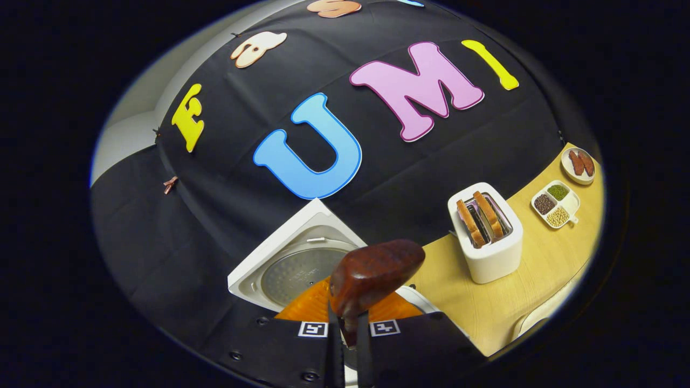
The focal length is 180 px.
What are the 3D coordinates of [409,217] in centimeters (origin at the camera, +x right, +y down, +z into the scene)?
(21.8, 7.5, 56.1)

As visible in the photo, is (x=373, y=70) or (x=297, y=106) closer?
(x=373, y=70)

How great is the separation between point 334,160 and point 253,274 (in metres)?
0.439

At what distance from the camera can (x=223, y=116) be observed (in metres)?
0.477

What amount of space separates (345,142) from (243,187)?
0.449m

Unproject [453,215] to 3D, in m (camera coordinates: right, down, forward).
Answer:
(0.248, 0.046, 0.343)

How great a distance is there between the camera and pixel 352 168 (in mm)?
525

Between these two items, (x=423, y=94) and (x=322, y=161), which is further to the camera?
(x=322, y=161)

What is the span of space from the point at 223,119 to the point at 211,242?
27.86 inches

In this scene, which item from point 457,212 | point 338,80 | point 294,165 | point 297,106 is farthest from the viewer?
point 294,165

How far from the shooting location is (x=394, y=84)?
0.381m

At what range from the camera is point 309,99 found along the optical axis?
17.34 inches

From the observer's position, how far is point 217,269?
0.649 meters

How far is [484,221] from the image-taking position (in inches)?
10.56

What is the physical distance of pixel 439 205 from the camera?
53.3 cm

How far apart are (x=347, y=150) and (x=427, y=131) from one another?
253mm

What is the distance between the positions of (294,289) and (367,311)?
0.207 m

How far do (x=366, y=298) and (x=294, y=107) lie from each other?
0.573 metres

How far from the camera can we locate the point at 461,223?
1.014 feet

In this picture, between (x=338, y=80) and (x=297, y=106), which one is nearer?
(x=338, y=80)

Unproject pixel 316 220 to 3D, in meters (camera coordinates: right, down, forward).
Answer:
(-0.035, 0.030, 0.202)

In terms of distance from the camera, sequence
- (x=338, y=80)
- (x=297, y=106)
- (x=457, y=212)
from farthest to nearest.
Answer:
(x=297, y=106), (x=338, y=80), (x=457, y=212)

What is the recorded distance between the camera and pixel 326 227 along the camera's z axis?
0.214m
